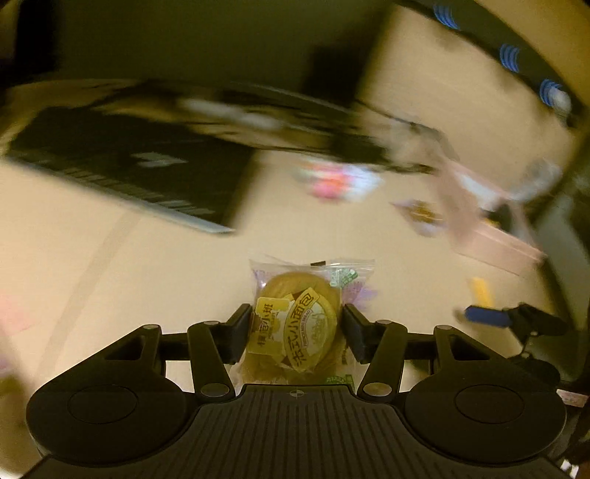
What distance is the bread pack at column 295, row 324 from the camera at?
125 mm.
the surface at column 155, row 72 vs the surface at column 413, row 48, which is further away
The surface at column 413, row 48.
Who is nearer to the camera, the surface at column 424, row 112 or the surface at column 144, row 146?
The surface at column 144, row 146.
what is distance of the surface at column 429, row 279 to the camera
320 mm.
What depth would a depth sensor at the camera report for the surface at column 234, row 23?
260 mm.
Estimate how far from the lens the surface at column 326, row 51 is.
283 mm.
